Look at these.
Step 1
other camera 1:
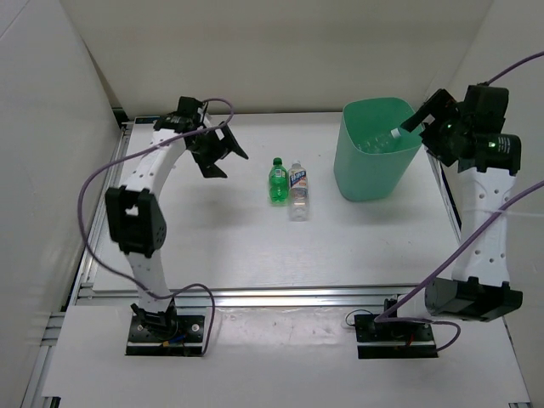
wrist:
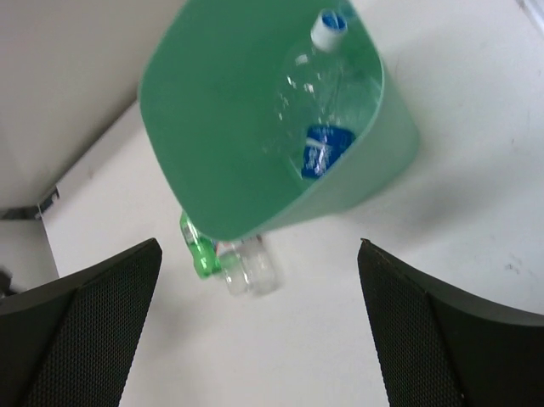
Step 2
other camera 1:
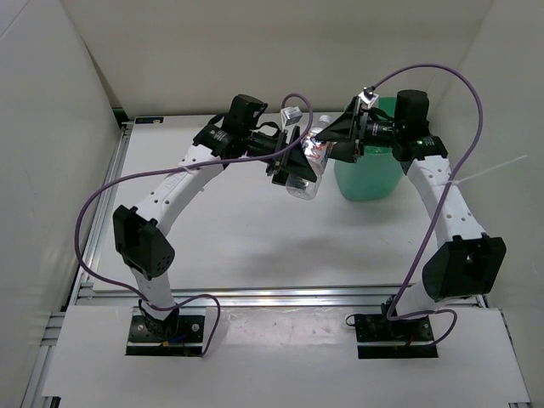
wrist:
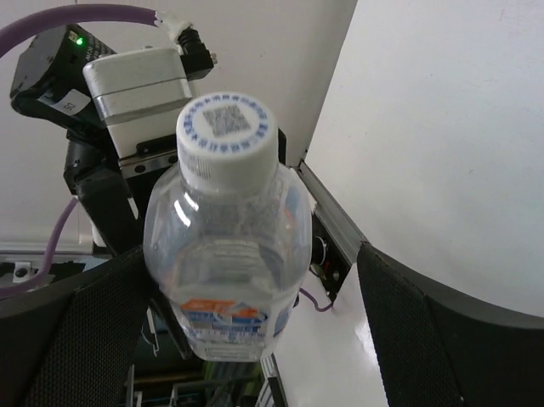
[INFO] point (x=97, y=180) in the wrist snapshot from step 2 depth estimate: 7.2 inches.
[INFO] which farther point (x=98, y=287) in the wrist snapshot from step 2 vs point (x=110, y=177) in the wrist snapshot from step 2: Point (x=110, y=177) in the wrist snapshot from step 2.
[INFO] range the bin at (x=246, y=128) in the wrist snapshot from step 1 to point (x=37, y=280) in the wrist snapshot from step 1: 33.4 inches.
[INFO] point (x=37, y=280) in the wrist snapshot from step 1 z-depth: 36.1 inches.
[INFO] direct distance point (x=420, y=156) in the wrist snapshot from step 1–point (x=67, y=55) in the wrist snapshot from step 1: 22.8 inches.
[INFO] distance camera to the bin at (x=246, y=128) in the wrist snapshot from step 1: 17.0 inches.
